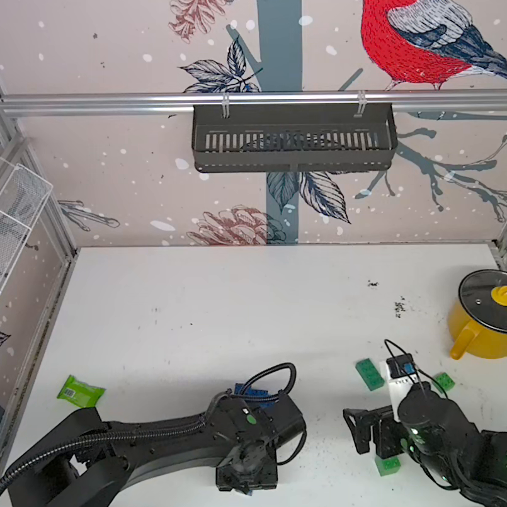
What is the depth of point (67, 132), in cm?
101.5
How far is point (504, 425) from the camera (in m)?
0.925
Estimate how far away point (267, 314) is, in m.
1.089
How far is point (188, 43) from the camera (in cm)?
88.4
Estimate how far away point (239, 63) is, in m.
0.920
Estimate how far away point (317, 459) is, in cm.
87.4
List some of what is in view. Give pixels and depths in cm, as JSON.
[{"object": "black wire shelf basket", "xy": [228, 138], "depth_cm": 95.4}, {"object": "yellow pot with glass lid", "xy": [494, 312], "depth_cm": 95.8}]
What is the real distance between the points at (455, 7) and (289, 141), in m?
0.407
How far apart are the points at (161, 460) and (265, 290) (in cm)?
69.5
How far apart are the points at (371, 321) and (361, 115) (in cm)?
46.2
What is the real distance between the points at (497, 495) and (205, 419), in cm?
34.7
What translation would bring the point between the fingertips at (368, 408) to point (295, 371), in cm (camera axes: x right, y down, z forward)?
-12.4, -6.3, -0.9
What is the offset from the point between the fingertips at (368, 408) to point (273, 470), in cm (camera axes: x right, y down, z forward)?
-16.0, 10.0, -1.0
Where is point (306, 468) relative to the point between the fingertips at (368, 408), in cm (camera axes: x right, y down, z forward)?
-9.5, 14.0, 9.7
